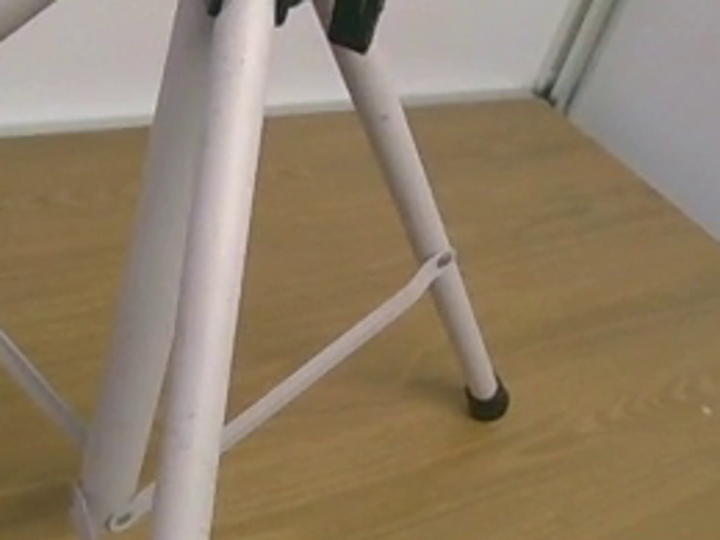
Of the pair the spot at (239,145) and the spot at (29,200), the one farther out is the spot at (29,200).
In this photo, of the spot at (649,281) and the spot at (463,78), the one closer to the camera is the spot at (649,281).
The distance from the camera to the spot at (616,37) is 87.3 cm.
Looking through the camera, the spot at (209,502) is about 23.0 cm away.
The depth of the spot at (126,128) is 64.3 cm.
